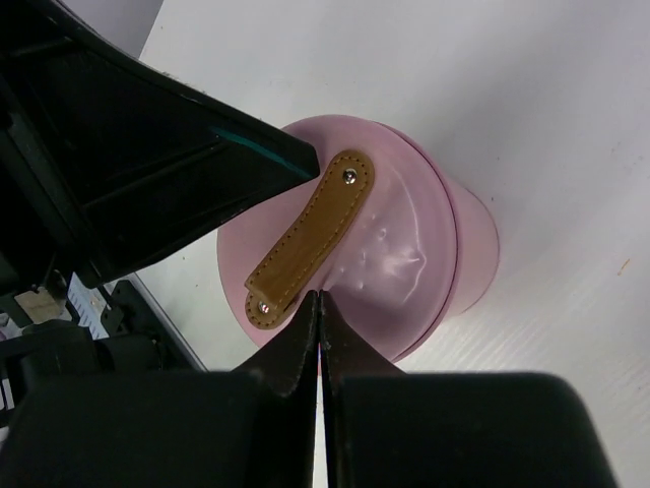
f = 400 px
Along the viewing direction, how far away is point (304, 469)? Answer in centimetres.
6.9 cm.
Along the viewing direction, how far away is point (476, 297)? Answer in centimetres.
26.1 cm.
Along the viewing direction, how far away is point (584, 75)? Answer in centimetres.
24.1 cm.
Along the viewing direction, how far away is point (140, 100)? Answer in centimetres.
11.3 cm.
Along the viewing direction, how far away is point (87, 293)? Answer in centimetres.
51.6 cm.
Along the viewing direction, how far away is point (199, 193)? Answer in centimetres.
13.0 cm.
